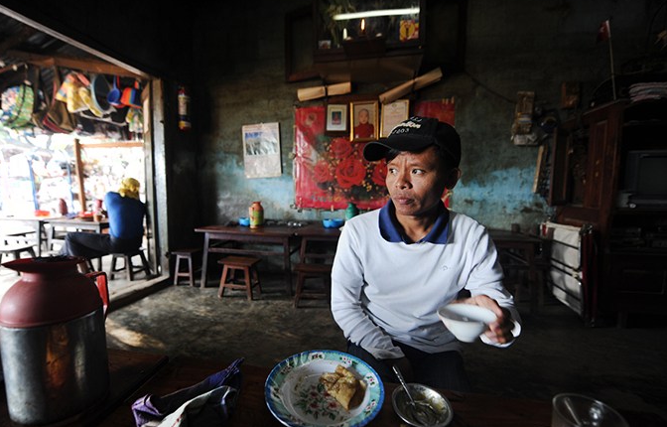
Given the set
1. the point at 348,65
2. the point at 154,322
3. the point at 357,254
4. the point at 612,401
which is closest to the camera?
the point at 357,254

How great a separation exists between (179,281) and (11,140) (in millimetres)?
8294

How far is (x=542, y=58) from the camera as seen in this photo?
4492mm

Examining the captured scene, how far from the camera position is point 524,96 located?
14.7ft

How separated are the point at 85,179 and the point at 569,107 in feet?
34.6

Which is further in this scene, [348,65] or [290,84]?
[290,84]

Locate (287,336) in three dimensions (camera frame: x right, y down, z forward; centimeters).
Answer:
(-51, 134, 322)

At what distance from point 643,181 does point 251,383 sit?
4.42 meters

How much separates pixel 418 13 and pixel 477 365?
393 centimetres

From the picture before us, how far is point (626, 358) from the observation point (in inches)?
116

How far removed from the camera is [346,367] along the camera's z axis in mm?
1033

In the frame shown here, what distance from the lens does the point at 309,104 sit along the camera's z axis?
5.05 metres

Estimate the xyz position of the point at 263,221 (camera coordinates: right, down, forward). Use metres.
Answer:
(-1.20, 0.15, 5.02)

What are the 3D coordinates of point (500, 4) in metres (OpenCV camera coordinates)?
(2.35, -2.96, 4.52)

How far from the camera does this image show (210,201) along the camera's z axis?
5.56 meters

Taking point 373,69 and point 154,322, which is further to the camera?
point 373,69

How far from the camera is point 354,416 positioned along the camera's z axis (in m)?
0.85

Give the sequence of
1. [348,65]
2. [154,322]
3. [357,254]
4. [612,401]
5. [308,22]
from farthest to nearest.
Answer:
[308,22] > [348,65] > [154,322] > [612,401] > [357,254]

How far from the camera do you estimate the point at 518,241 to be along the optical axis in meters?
3.77

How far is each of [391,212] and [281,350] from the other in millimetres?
2033

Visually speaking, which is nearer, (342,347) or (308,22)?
(342,347)

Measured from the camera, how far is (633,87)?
3.43 metres

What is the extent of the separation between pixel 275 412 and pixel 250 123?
201 inches
